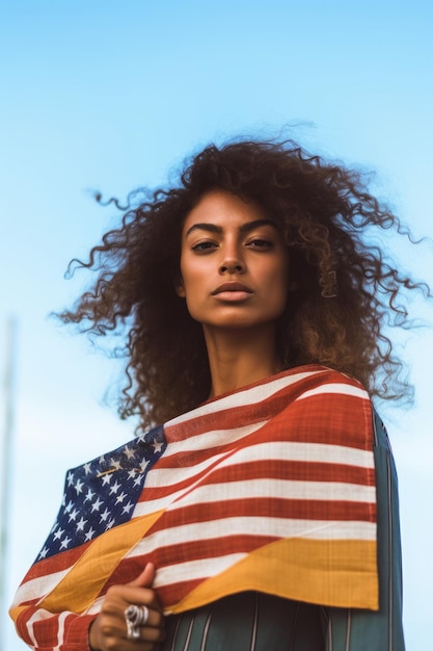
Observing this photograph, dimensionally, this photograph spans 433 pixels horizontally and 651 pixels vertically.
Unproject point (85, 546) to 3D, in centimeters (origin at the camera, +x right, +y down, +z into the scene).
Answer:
(-41, 70, 333)

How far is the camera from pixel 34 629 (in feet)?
10.6

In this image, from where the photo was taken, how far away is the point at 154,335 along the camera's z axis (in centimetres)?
408

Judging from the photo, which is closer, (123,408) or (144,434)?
(144,434)

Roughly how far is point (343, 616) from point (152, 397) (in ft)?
5.50

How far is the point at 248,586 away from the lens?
8.79ft

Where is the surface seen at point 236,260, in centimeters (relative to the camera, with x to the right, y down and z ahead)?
(6, -20, 328)

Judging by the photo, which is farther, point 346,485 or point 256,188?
point 256,188

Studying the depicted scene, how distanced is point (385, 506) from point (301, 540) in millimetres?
244

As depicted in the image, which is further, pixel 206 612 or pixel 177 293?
pixel 177 293

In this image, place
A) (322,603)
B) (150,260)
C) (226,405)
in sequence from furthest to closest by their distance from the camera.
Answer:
(150,260) → (226,405) → (322,603)

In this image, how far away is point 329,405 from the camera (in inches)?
116

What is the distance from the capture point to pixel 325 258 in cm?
342

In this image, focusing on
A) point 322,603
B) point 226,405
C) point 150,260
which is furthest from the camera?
point 150,260

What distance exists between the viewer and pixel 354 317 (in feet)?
11.8

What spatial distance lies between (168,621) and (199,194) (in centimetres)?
148

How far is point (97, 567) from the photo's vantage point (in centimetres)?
313

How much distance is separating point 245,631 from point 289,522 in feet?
1.02

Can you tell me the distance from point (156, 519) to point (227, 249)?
889mm

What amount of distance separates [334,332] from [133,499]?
86 centimetres

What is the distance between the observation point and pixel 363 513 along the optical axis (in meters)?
2.75

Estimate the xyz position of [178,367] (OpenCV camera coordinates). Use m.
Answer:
(-0.15, 0.16, 4.10)

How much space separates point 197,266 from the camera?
11.2 feet
